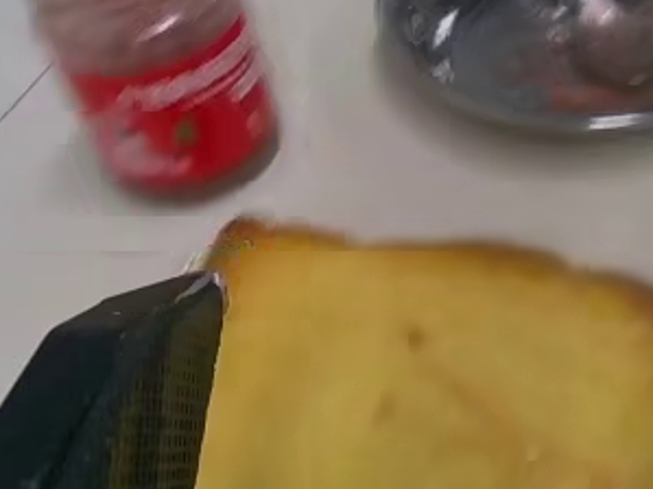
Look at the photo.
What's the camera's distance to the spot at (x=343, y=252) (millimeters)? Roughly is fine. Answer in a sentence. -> The distance from the camera to the spot at (x=343, y=252) is 228 mm.
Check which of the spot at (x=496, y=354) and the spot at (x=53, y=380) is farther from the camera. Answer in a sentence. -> When the spot at (x=496, y=354) and the spot at (x=53, y=380) are compared by camera distance, the farther is the spot at (x=496, y=354).
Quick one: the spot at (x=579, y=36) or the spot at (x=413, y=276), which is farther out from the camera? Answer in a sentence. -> Between the spot at (x=413, y=276) and the spot at (x=579, y=36), the more distant from the lens is the spot at (x=579, y=36).
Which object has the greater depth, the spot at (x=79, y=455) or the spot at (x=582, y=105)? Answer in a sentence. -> Between the spot at (x=582, y=105) and the spot at (x=79, y=455), the one that lies farther from the camera is the spot at (x=582, y=105).
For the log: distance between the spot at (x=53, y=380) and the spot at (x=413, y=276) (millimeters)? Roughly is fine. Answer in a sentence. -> Measured point to point, the spot at (x=53, y=380) and the spot at (x=413, y=276) are 149 mm apart.
